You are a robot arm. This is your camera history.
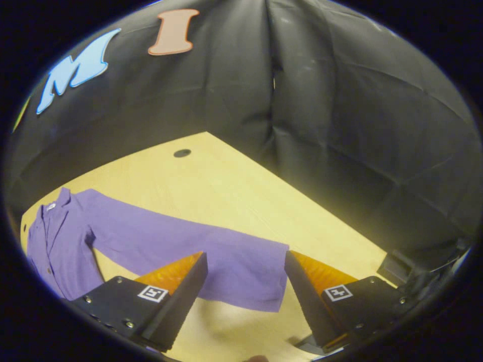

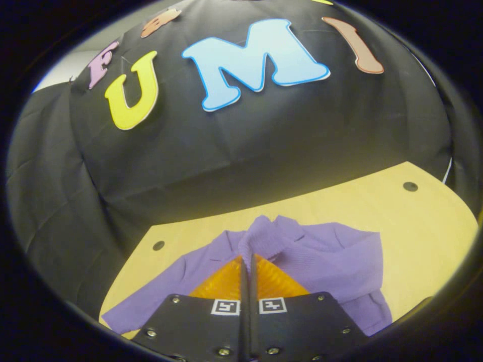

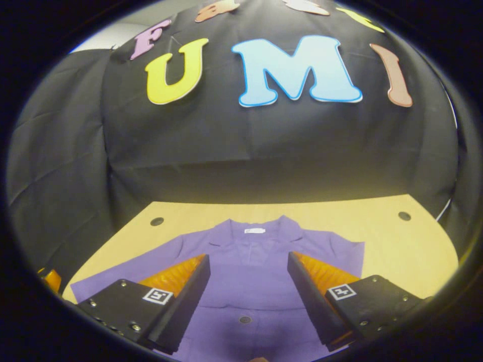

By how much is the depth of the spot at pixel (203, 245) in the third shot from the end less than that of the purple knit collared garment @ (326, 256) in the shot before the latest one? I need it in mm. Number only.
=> 30
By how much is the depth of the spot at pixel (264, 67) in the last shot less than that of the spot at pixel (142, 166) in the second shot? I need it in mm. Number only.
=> 152
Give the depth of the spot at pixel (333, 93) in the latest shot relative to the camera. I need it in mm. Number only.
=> 320
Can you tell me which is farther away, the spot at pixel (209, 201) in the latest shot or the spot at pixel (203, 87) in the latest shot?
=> spot at pixel (209, 201) in the latest shot
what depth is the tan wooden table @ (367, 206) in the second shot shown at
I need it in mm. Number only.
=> 315
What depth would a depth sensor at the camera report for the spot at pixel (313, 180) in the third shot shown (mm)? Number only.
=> 460
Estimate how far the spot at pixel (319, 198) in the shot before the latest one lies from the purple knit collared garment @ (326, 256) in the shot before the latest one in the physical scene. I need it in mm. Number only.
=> 233
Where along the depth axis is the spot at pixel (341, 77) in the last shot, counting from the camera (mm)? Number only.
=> 289
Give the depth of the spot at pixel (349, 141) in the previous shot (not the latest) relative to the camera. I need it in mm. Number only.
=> 373
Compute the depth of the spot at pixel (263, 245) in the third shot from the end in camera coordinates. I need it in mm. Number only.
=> 196
